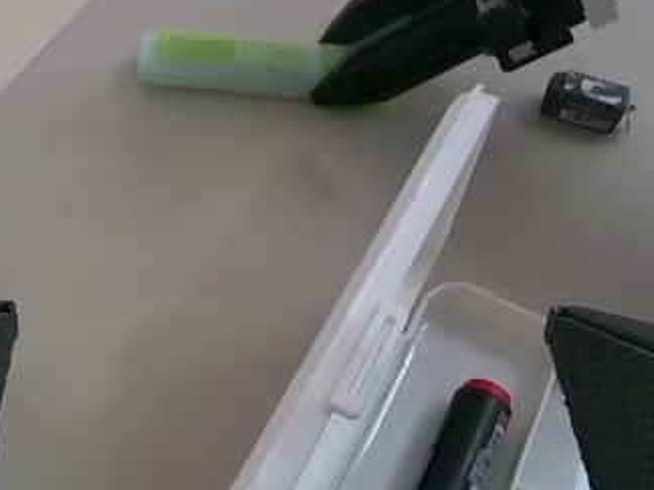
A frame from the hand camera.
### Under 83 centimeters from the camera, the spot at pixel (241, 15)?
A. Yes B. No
A

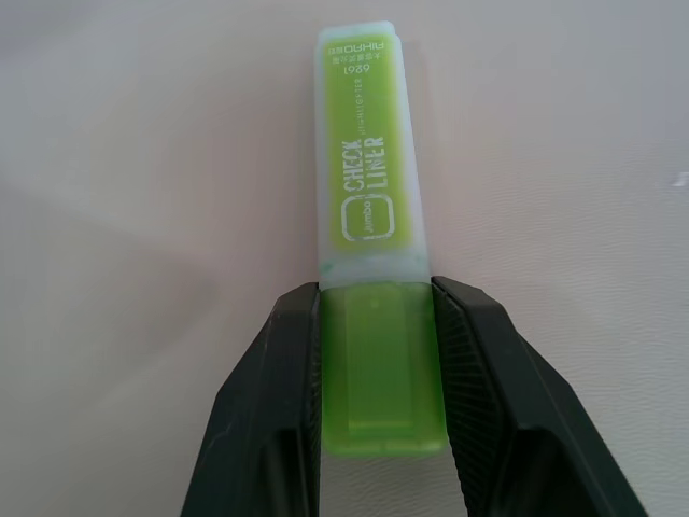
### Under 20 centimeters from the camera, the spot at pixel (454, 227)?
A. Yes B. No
A

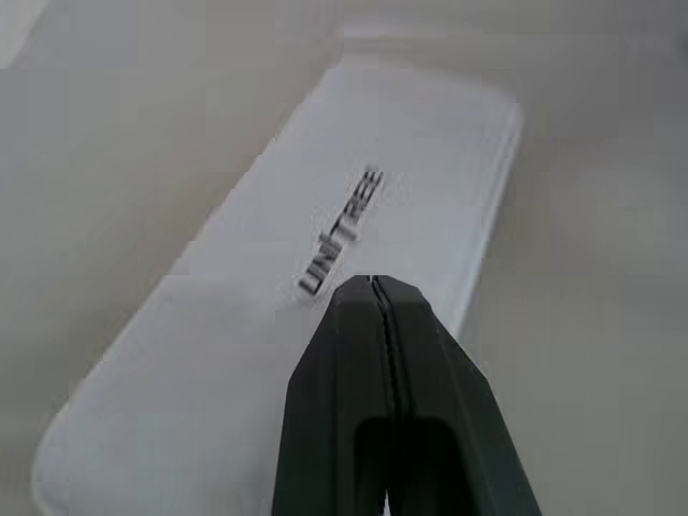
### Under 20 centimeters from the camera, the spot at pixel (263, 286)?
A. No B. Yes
B

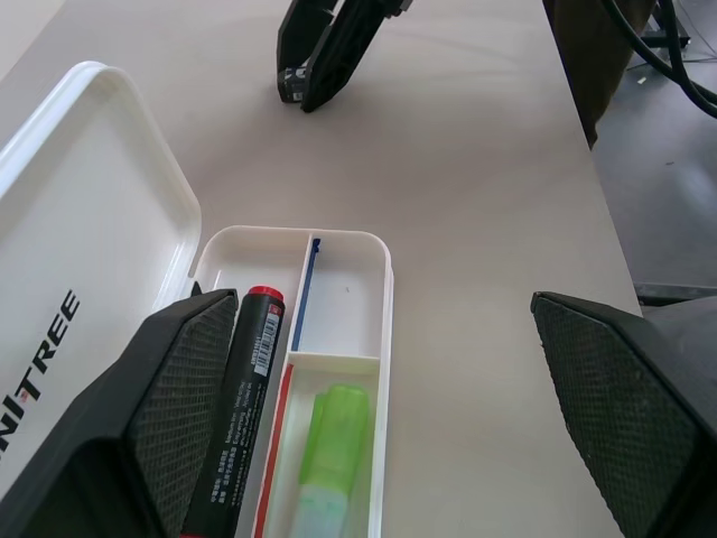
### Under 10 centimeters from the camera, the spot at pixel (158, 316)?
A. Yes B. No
A

